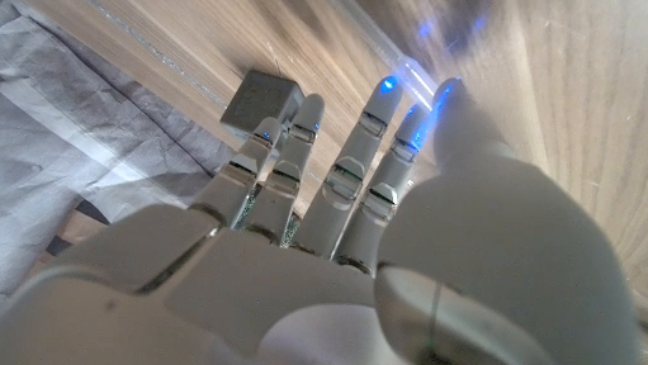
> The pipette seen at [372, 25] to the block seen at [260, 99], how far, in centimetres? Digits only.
12.5
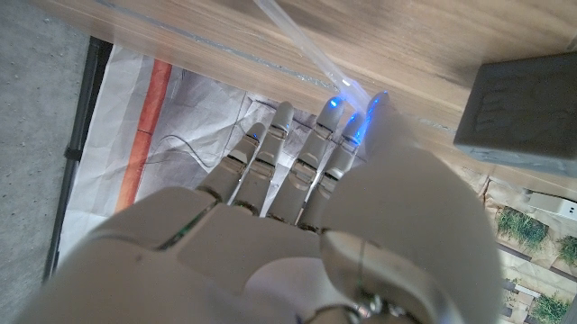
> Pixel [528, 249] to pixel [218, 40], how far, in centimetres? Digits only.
106.2
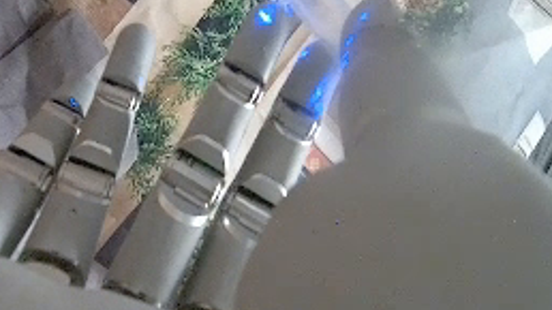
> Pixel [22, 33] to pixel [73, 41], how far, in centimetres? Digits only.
6.4
